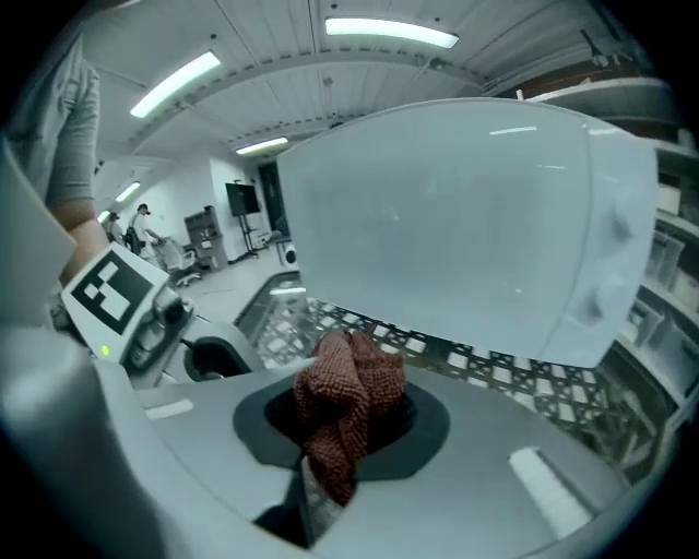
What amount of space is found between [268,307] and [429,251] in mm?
328

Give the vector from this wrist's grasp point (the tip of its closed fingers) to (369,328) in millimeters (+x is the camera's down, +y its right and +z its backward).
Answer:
(29, 43, -152)

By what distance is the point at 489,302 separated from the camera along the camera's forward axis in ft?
0.427

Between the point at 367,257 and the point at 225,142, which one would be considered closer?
the point at 367,257

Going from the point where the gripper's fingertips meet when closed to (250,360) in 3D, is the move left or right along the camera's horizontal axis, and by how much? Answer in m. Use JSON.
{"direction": "left", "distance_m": 0.090}

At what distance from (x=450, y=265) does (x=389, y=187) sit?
95mm

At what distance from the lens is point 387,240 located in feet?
0.560

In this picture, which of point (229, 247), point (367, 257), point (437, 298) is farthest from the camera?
point (229, 247)

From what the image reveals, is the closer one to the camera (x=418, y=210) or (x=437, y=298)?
(x=418, y=210)

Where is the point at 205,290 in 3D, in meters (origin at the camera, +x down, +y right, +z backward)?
(0.235, -2.444, -2.329)

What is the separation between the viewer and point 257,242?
4273 millimetres

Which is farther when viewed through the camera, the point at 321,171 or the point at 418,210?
the point at 321,171

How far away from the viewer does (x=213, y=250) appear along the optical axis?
2979 millimetres

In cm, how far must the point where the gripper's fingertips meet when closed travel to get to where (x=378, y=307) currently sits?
12.3

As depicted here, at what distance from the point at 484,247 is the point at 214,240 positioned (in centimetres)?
416.2

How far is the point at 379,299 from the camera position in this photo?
0.212 meters

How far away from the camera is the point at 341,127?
13.8 centimetres

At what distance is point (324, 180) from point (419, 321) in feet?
0.673

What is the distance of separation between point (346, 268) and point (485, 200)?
17.1cm

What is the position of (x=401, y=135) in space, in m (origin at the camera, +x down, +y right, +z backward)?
(-0.125, 0.048, -0.115)

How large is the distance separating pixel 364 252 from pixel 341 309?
0.500ft

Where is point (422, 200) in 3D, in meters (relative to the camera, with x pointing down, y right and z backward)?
(-0.069, 0.067, -0.133)

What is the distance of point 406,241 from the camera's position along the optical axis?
159 millimetres

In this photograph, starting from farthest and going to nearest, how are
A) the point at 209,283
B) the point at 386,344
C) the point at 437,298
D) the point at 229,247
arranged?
the point at 229,247, the point at 209,283, the point at 386,344, the point at 437,298

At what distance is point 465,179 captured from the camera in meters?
0.105

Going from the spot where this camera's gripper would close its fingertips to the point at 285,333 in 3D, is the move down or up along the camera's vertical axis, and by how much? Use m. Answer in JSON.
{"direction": "down", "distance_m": 0.043}

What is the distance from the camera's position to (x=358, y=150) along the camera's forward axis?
14.2 cm
